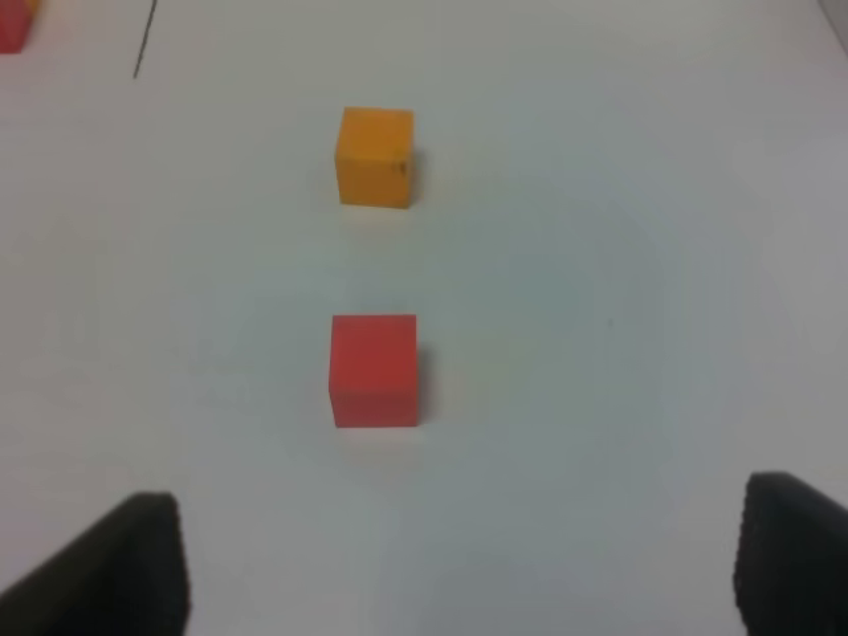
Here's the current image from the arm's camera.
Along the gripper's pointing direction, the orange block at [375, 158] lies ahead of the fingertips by 34.7 cm.
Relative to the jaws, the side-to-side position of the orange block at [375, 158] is 2.0 cm to the left.
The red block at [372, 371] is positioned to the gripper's left.
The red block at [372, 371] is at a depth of 36.7 cm.
